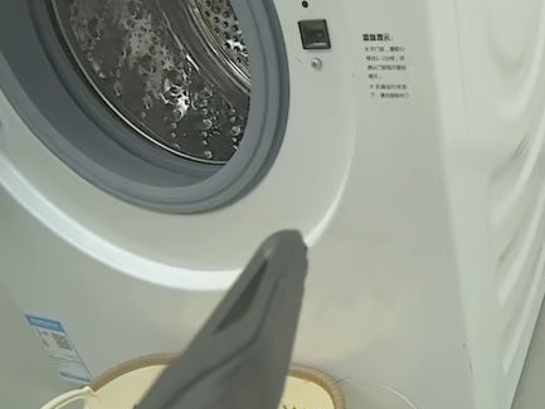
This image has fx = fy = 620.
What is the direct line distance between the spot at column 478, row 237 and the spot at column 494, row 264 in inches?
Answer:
2 inches
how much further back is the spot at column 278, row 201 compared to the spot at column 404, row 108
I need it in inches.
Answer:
5 inches farther.
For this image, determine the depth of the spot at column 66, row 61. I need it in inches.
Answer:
The depth is 25 inches.
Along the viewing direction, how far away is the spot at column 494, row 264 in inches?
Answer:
The spot at column 494, row 264 sits about 21 inches away.
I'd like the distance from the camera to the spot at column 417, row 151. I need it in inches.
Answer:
About 17 inches from the camera.
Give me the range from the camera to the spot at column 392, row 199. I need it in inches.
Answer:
Looks like 18 inches.
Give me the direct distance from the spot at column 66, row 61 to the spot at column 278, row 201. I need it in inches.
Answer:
Around 10 inches, point to point.
